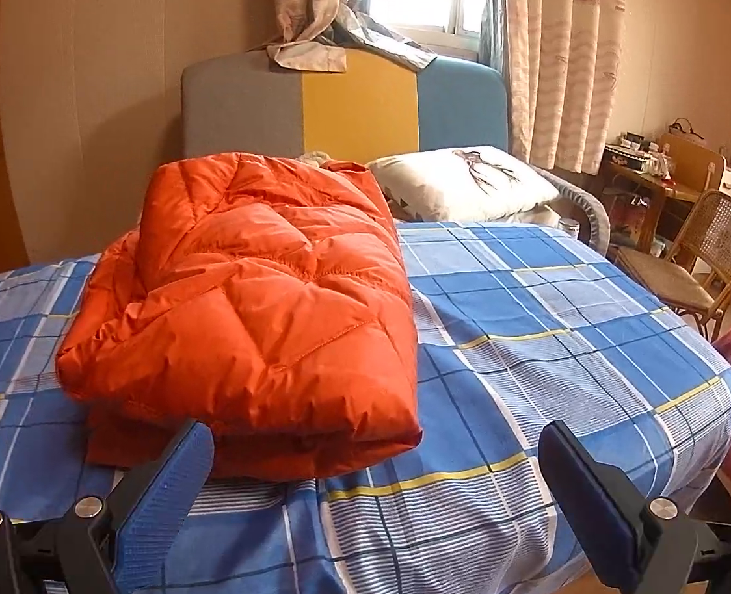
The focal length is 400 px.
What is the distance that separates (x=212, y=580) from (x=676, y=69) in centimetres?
284.3

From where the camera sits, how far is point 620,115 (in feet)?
5.499

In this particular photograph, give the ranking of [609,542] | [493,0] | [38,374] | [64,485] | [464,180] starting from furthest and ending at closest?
[493,0] > [464,180] > [38,374] > [64,485] > [609,542]

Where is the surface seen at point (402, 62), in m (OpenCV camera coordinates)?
(0.120, -0.812, 1.209)

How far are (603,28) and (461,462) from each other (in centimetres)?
190.2

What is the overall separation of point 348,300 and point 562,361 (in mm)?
287

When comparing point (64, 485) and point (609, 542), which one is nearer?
point (609, 542)

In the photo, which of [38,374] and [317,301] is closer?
[317,301]

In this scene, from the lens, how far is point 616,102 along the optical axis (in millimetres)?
1630

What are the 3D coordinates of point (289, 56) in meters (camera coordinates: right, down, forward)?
(-0.251, -0.780, 1.108)

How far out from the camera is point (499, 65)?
1.349 meters

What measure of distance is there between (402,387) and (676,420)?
335mm

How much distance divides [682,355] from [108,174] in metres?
1.833

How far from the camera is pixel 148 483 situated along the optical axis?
0.243 feet

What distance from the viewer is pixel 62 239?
4.553 feet

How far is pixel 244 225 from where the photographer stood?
0.288m

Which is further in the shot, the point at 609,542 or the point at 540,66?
the point at 540,66

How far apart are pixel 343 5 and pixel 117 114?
946 mm

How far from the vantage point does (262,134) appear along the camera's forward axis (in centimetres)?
115.6

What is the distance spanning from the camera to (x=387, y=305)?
27.3 centimetres

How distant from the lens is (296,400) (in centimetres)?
21.9

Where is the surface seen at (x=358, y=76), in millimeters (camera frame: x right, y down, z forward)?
(-27, -731, 1181)

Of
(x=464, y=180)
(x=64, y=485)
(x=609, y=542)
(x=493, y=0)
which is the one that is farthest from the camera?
(x=493, y=0)
